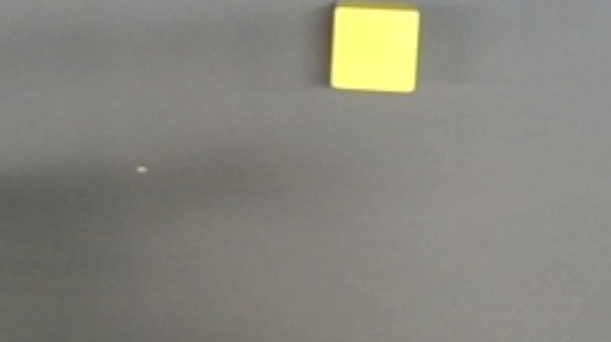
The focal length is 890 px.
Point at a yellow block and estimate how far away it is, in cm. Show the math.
Position in the image: (372, 51)
Endpoints: (329, 46), (420, 46)
Apparent size = 420 - 329 = 91 px
Real size ≈ 5.4 cm
Depth = focal length · real size / apparent size = 890 · 5.4 / 91 = 52.8 cm
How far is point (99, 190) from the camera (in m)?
0.585
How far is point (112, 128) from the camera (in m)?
0.580
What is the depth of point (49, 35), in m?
0.572
